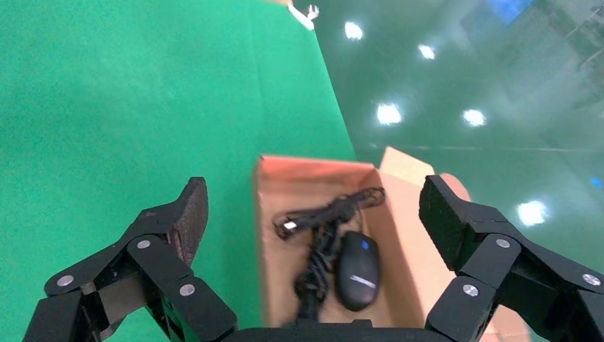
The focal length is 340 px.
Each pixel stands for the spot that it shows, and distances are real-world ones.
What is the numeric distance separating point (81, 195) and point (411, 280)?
1.321ft

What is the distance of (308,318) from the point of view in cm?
37.9

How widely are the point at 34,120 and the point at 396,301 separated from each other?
503 millimetres

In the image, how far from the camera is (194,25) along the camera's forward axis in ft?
1.969

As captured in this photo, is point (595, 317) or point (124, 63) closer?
point (595, 317)

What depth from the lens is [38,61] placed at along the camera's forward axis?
45.1cm

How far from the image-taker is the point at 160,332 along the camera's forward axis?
0.331 m

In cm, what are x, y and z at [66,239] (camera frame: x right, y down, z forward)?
(-24.9, 7.3, 34.8)

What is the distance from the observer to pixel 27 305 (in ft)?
1.004

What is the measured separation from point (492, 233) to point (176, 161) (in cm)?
40.7

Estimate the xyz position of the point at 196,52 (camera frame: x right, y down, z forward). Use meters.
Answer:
(-0.180, -0.202, 0.567)

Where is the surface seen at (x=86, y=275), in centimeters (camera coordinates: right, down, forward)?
(-5.7, 2.8, 8.7)

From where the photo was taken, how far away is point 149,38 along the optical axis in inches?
21.43

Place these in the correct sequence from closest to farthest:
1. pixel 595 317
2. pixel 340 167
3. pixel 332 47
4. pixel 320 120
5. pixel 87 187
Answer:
pixel 595 317 < pixel 87 187 < pixel 340 167 < pixel 320 120 < pixel 332 47

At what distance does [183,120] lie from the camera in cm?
48.2

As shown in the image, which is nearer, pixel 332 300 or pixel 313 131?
pixel 332 300

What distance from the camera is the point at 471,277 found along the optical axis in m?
0.087

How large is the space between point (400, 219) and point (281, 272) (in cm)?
18.0

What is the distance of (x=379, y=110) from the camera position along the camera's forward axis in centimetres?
68.1

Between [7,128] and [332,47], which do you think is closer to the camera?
[7,128]

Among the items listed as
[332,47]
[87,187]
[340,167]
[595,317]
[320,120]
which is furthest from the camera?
[332,47]

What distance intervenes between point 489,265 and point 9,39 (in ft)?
2.024

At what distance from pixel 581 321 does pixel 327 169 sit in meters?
0.409
